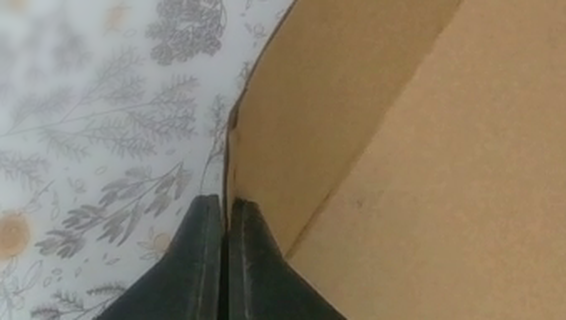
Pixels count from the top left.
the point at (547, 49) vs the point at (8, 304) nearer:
point at (547, 49)
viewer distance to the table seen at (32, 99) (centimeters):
46
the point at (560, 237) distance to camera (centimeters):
19
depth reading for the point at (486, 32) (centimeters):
18
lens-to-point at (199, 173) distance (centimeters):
42
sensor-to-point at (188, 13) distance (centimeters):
44
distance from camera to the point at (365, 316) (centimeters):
18
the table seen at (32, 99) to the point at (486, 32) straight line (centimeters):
35
